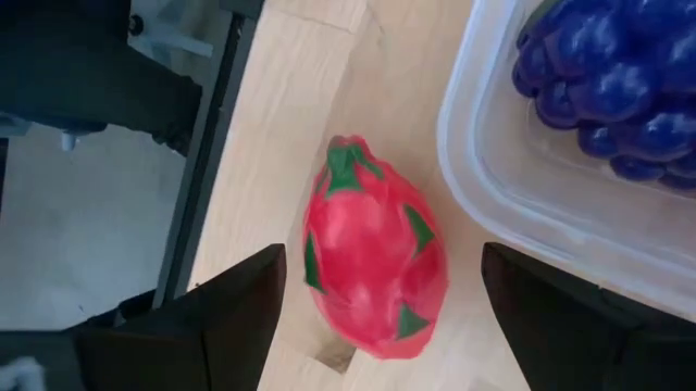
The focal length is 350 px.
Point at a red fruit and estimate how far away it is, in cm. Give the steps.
Pixel: (375, 262)
Edges: (305, 247), (444, 247)
Size in pixels = 444 - 305 = 139 px
Physical size: about 4.3 cm
Distance from the camera = focal length * physical size / size in pixels = 350 * 4.3 / 139 = 10.8 cm
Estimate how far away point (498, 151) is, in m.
0.124
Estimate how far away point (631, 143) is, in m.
0.082
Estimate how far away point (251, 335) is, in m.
0.079
